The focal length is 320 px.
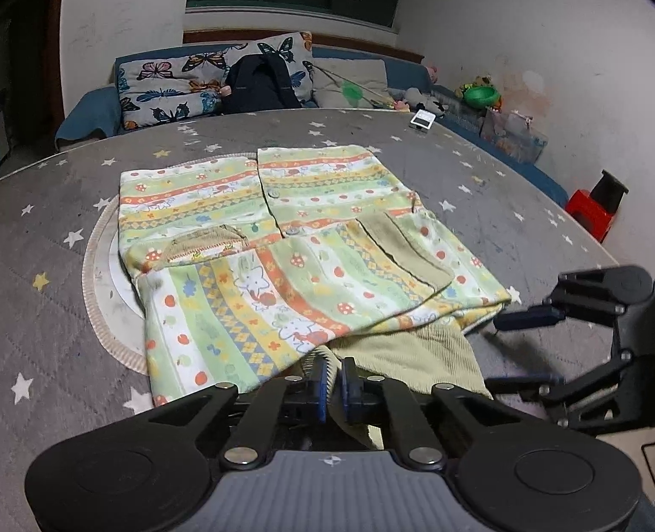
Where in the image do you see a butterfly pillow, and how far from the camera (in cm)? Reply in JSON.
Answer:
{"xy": [171, 86], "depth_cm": 130.4}

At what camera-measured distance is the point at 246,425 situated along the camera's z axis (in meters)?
0.07

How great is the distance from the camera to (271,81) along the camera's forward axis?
53.87 inches

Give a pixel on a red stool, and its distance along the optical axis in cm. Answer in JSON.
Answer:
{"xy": [592, 210], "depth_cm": 127.5}

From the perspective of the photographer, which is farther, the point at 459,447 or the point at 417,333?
the point at 417,333

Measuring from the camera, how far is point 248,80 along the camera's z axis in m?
1.28

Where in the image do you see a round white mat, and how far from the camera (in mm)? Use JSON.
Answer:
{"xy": [103, 278], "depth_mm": 216}

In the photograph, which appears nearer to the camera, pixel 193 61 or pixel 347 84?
pixel 193 61

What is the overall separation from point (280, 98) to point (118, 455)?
162.8 cm

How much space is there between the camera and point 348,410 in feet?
0.33

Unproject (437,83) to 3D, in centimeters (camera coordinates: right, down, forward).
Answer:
(91.8, -156.2, 224.7)

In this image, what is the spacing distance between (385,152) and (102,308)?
1.466 ft

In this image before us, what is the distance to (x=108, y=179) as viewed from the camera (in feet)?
1.05

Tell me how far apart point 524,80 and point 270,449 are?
2456 mm

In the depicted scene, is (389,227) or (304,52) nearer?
(389,227)

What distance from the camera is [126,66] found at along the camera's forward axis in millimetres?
1174

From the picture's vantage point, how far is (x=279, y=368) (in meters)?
0.17

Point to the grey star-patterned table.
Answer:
(56, 227)

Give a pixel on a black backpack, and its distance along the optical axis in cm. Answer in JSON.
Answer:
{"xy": [260, 82], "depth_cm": 134.9}

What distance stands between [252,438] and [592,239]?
26.11 inches

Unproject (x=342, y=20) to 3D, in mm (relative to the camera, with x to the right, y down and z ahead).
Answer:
(110, -2106, 2090)

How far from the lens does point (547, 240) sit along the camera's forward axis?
0.39 meters
